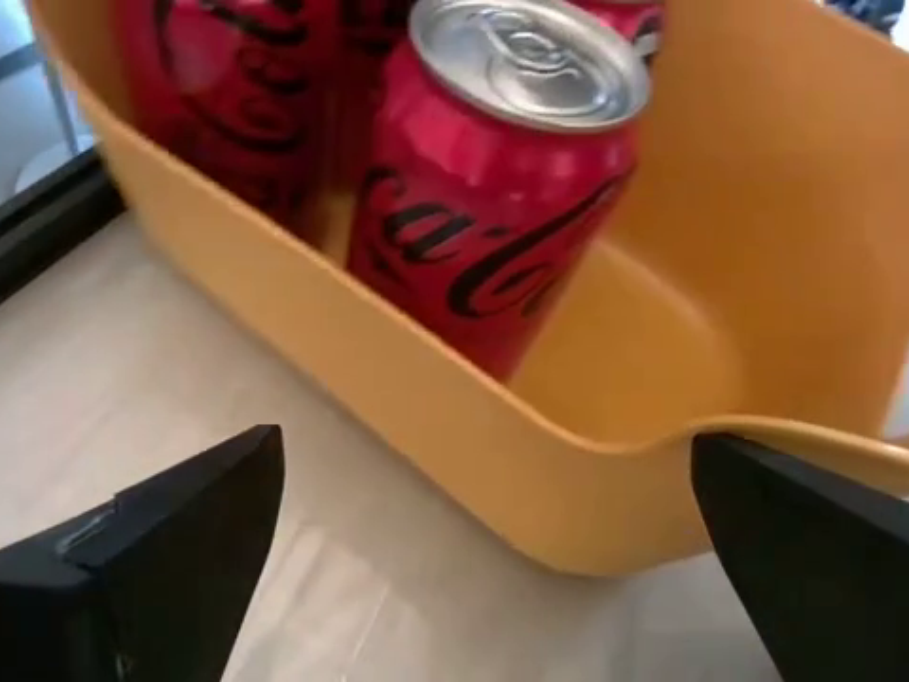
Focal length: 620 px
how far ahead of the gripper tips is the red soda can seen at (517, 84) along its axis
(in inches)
1.5in.

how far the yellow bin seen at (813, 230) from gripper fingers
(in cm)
19.6cm.

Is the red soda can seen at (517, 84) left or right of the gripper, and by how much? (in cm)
Right by 1.0cm.

